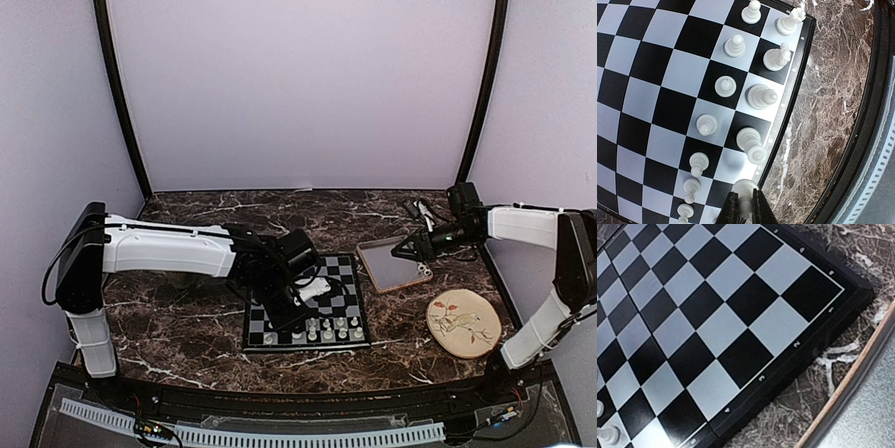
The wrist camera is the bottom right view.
pixel (727, 292)-pixel (733, 418) closer to camera: pixel (733, 418)
pixel (747, 404) distance from lens (cm): 22.5
camera range to pixel (693, 280) (cm): 28.7
Euclidean pixel (693, 280)–pixel (747, 404) (cm): 11.9
range to pixel (767, 436) (cm): 22.7
